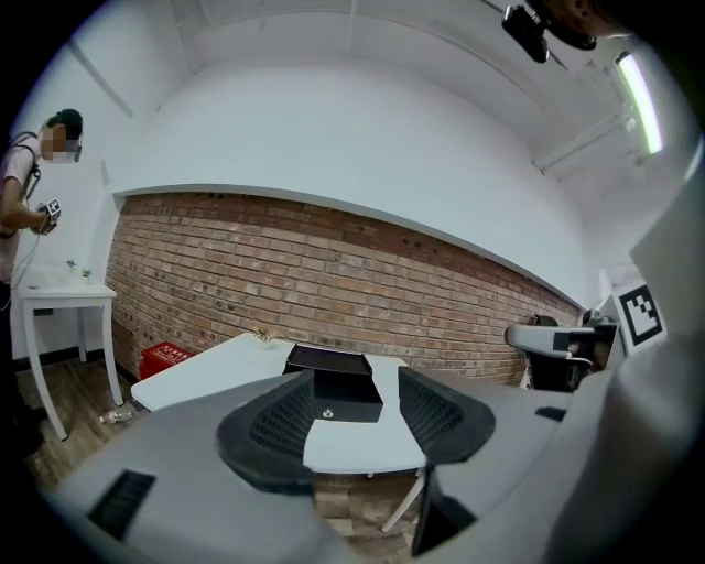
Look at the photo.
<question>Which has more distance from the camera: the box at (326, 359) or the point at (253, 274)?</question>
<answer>point at (253, 274)</answer>
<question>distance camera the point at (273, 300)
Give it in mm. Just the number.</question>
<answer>743</answer>
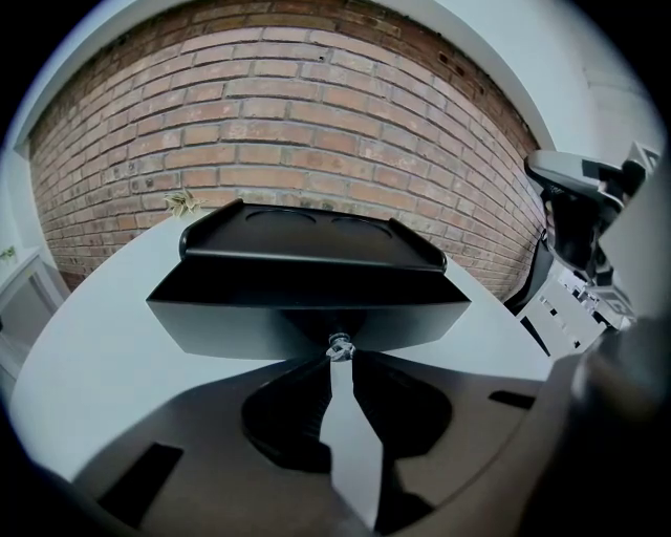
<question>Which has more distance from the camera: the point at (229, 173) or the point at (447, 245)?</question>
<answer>point at (447, 245)</answer>
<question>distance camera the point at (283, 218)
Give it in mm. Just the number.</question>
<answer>194</answer>
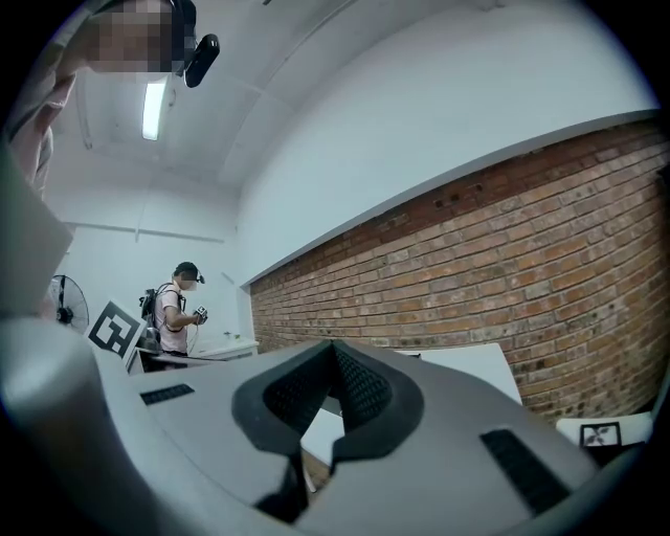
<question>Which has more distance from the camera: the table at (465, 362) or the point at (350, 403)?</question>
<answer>table at (465, 362)</answer>
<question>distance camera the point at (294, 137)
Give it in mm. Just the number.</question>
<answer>1262</answer>
